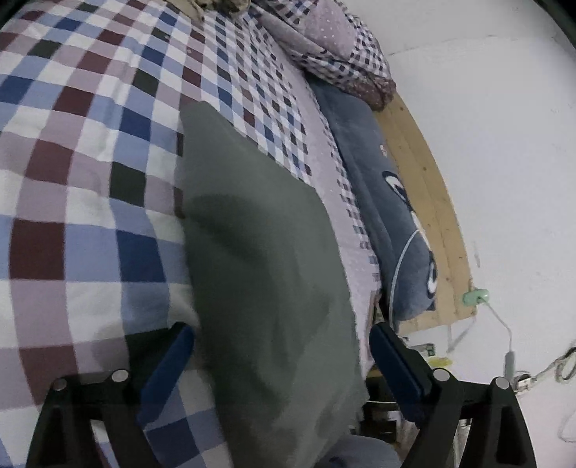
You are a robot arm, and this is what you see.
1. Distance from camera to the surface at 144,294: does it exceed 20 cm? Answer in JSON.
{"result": false}
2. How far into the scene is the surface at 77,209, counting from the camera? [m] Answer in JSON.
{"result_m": 0.08}
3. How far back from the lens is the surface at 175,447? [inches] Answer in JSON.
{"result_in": 3}
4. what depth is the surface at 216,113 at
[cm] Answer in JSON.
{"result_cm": 17}
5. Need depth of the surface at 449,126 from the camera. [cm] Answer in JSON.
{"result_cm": 95}
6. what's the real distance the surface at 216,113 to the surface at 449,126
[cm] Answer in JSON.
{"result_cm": 128}
